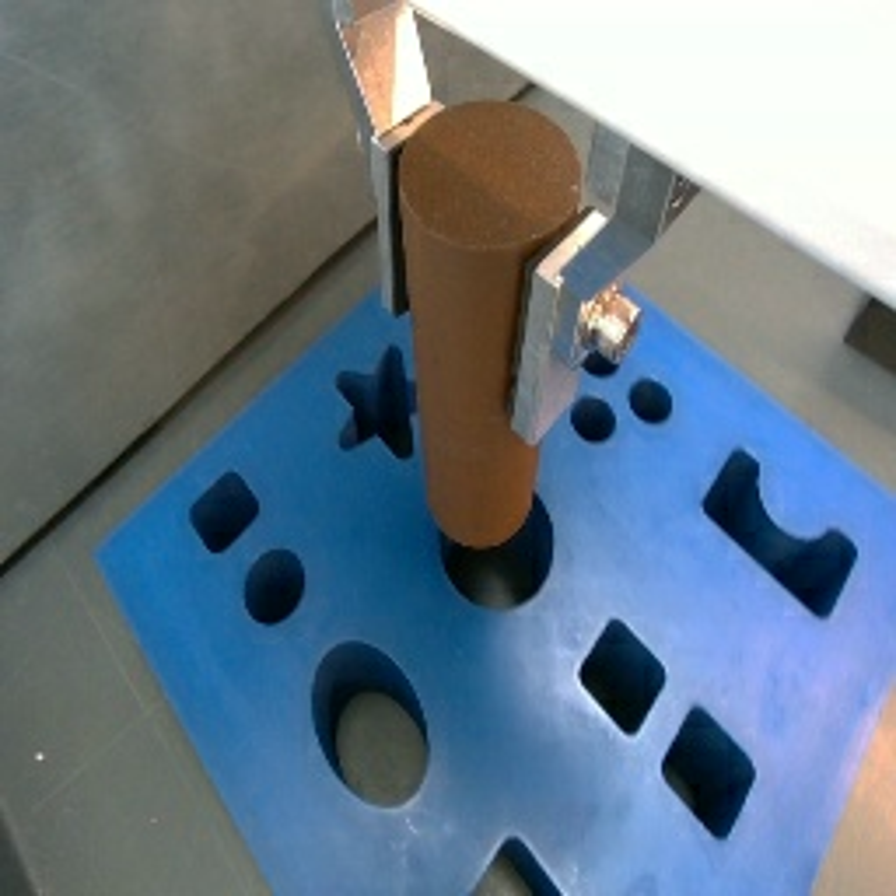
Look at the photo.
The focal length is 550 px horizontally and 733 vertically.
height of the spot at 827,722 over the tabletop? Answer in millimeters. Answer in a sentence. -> Its height is 49 millimeters.
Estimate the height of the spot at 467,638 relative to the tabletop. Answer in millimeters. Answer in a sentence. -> Its height is 49 millimeters.
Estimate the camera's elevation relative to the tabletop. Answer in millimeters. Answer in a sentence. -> The camera is at 233 millimeters.
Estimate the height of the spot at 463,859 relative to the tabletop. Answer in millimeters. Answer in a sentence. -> It's 49 millimeters up.
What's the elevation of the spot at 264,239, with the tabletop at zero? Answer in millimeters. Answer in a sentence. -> Its height is 26 millimeters.
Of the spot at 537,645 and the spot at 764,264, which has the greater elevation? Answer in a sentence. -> It's the spot at 537,645.
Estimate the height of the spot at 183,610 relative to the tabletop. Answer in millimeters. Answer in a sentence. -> Its height is 49 millimeters.
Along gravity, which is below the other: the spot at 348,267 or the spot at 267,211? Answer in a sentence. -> It's the spot at 348,267.
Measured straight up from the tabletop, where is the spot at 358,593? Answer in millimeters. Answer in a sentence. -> Its height is 49 millimeters.
